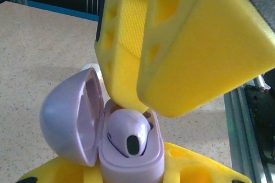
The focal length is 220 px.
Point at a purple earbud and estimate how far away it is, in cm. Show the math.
Location: (128, 134)
Edges: (121, 153), (133, 110)
Size in pixels = √((133 - 121)² + (153 - 110)²) = 45 px
True size ≈ 1.3 cm
Depth = focal length × true size / size in pixels = 220 × 1.3 / 45 = 6.4 cm
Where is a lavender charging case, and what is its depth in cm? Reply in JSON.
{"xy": [133, 173], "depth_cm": 5.8}
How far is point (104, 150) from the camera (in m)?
0.063
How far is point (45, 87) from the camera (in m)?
0.435
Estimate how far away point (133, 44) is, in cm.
8.4
